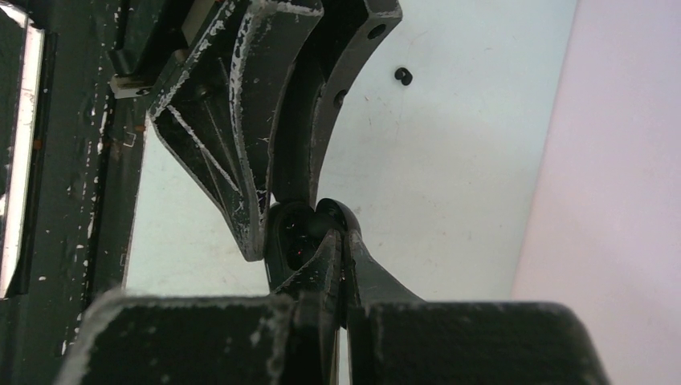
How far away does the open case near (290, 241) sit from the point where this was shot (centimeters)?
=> It's 15.5 cm away.
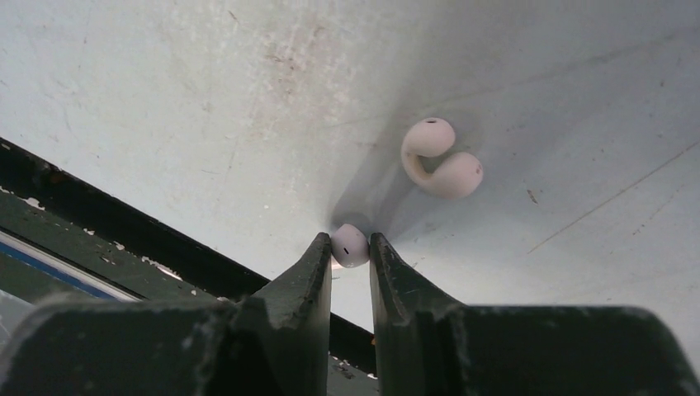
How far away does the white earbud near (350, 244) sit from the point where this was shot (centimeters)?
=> It's 14.2 cm away.
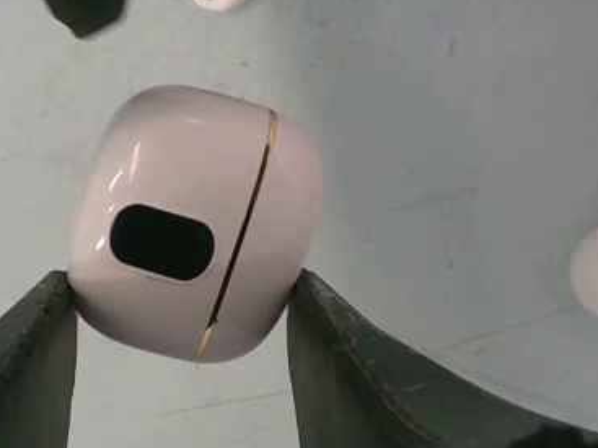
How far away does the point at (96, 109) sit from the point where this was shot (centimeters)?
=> It's 27.0 cm away.
